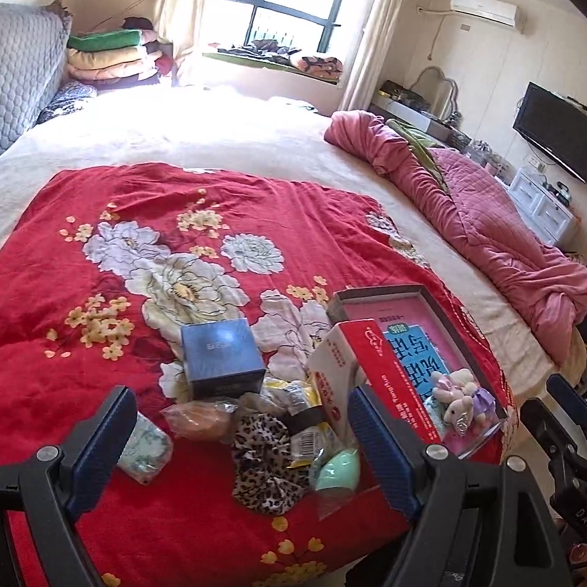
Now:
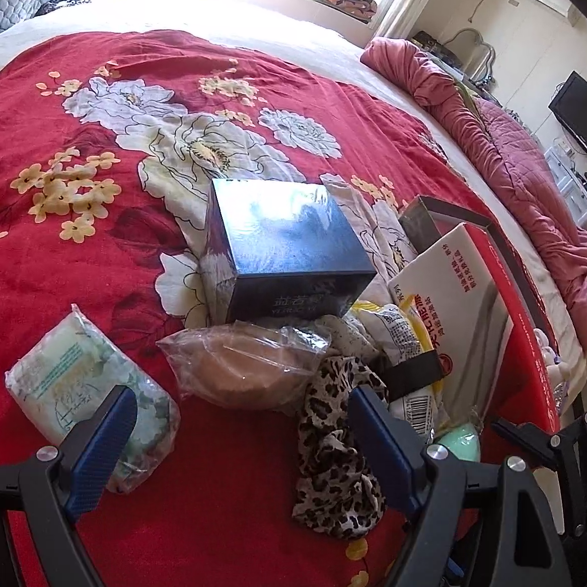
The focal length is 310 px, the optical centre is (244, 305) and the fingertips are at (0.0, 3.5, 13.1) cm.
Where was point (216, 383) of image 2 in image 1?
[186, 428]
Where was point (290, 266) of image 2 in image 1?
[218, 373]
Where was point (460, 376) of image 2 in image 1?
[345, 420]
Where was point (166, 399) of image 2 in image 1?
[166, 437]
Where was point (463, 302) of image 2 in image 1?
[340, 374]
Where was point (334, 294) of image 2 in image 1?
[250, 381]
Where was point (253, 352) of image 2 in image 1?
[201, 413]
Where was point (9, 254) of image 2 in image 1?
[75, 367]
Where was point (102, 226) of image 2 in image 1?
[126, 349]
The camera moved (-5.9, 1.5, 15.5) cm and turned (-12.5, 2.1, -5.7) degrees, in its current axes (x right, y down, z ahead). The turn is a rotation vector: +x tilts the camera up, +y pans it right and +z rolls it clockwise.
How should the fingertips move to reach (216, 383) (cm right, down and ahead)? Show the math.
In image 1: (186, 428)
Lens distortion: too large to triangulate
Depth by eye ≈ 11.7 cm
Right of the camera = (x − centre x) × depth ÷ focal length = (216 − 244) × 11.7 ÷ 310 = -1.1 cm
Down from the camera = (y − centre y) × depth ÷ focal length = (383 − 305) × 11.7 ÷ 310 = 2.9 cm
Offset = (right, down, depth) − fingertips = (-1.1, 2.9, 11.7) − (0.0, 3.5, 13.1) = (-1.1, -0.6, -1.4) cm
Would the fingertips close on that exact spot? yes
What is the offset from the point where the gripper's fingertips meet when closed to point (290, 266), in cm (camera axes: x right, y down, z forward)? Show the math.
In image 1: (218, 373)
Lens distortion: small
Corrected for the turn = (218, 373) rotated by (12.5, -2.1, 5.7) degrees = (204, 301)
Disparity in x = 204 − 290 = -86 px
Pixels from centre = 204 − 244 = -40 px
Depth = (focal length × move right − pixels from centre × move ahead) ÷ disparity = (310 × (-5.9) − (-40) × 15.5) ÷ (-86) = (-1829 − (-620)) ÷ (-86) = -1209 ÷ (-86) = 14.1 cm
Right of the camera = (x − centre x) × depth ÷ focal length = (290 − 244) × 14.1 ÷ 310 = 2.1 cm
Down from the camera = (y − centre y) × depth ÷ focal length = (266 − 305) × 14.1 ÷ 310 = -1.8 cm
Offset = (right, down, depth) − fingertips = (2.1, -1.8, 14.1) − (0.0, 3.5, 13.1) = (2.1, -5.3, 1.0) cm
Would the fingertips close on that exact spot? no
